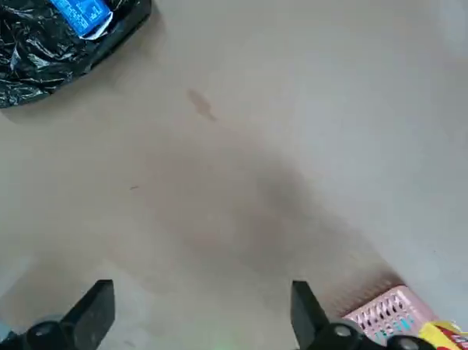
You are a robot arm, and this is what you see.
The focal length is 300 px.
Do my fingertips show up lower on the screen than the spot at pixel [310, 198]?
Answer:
Yes.
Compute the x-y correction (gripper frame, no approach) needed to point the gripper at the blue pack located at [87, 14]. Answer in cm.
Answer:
Move the gripper 17.7 cm to the left and 25.2 cm up.
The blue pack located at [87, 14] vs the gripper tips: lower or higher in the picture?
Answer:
In the picture, the blue pack located at [87, 14] appears higher than the gripper tips.
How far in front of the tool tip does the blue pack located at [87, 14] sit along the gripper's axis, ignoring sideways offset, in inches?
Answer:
That'd be 11.0 in.
